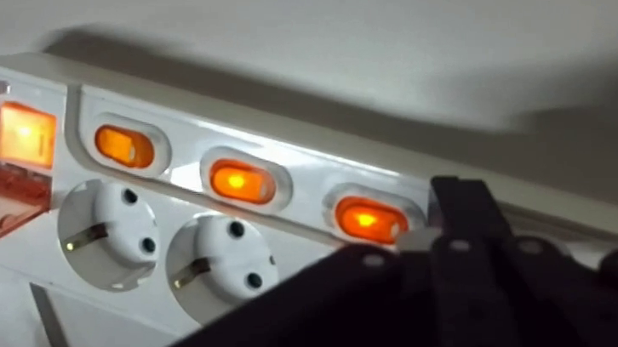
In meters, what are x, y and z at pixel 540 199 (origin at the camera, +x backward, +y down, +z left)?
(-0.186, 0.008, -0.070)

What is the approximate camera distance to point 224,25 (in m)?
0.226

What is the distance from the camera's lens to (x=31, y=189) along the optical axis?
8.87 inches

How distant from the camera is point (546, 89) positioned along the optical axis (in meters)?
0.195

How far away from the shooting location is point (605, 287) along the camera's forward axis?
0.370ft

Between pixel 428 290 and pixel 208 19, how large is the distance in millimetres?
144

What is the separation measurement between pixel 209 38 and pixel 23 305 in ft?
0.484

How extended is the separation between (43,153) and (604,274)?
183 millimetres

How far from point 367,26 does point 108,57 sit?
10.3 centimetres

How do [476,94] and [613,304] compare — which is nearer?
[613,304]

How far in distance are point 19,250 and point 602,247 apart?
7.56 inches

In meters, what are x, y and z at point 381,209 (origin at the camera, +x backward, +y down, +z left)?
(-0.186, 0.011, -0.022)

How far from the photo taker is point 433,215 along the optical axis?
157 millimetres

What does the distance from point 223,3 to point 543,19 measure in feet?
0.361

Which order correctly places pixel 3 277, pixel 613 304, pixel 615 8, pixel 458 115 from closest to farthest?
pixel 613 304
pixel 615 8
pixel 458 115
pixel 3 277

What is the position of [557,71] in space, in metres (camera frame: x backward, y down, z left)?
(-0.192, -0.033, -0.079)

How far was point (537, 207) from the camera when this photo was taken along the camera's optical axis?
0.588 feet

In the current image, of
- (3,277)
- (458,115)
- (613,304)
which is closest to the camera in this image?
(613,304)

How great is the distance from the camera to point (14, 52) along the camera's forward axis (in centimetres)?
25.9

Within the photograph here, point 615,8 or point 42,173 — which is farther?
point 42,173

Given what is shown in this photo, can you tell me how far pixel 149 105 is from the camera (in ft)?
0.671

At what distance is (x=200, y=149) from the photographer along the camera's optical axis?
201 millimetres

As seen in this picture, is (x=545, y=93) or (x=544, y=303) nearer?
(x=544, y=303)
